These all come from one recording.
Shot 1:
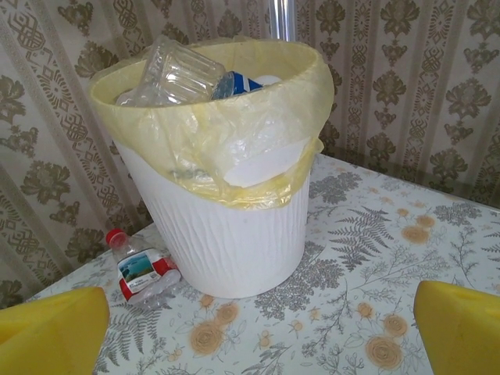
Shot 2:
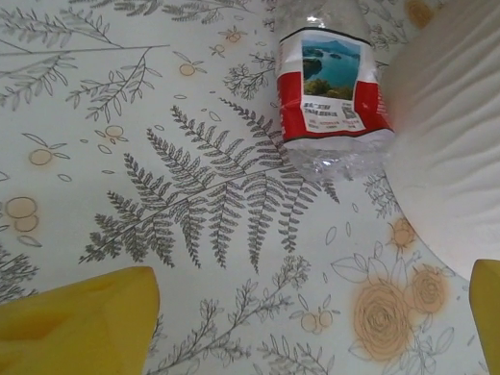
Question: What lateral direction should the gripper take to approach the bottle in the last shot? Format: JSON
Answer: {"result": "right"}

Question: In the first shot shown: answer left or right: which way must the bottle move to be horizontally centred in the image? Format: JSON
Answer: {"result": "right"}

